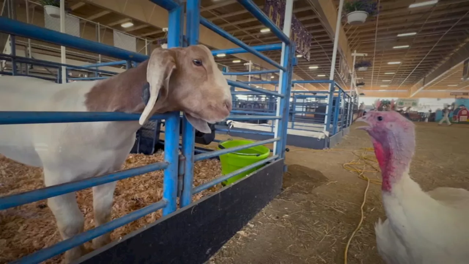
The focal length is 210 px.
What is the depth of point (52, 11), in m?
3.811
